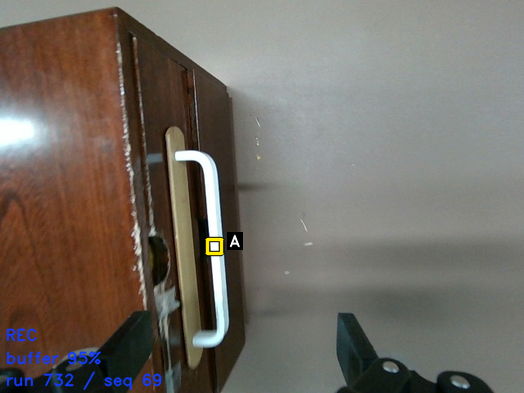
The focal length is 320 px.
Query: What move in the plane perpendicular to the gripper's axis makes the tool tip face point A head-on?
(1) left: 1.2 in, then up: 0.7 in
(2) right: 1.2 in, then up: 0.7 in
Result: (1) left: 1.2 in, then up: 0.7 in
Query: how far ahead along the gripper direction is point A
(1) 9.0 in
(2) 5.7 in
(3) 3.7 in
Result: (3) 3.7 in
